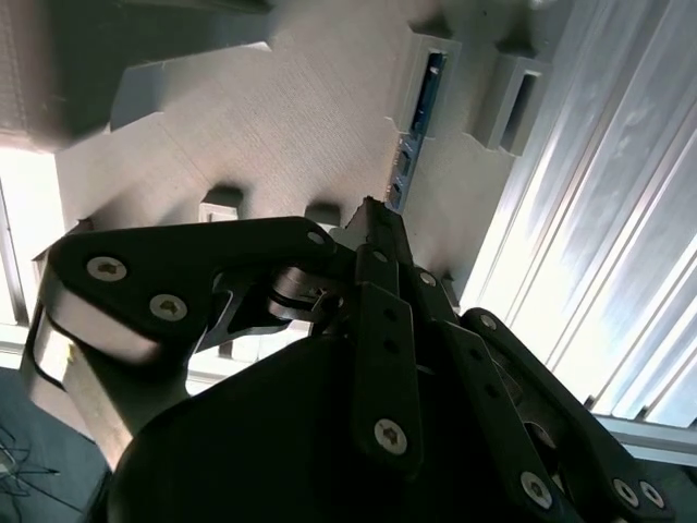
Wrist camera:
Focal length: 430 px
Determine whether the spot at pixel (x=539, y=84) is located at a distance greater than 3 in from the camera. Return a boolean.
True
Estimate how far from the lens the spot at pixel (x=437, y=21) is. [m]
Roughly 0.169 m
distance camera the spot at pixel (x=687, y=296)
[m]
Roughly 0.238 m
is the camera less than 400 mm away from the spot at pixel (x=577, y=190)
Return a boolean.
True
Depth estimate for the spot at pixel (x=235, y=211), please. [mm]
Roughly 203 mm
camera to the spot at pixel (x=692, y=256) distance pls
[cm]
Roughly 22.5 cm
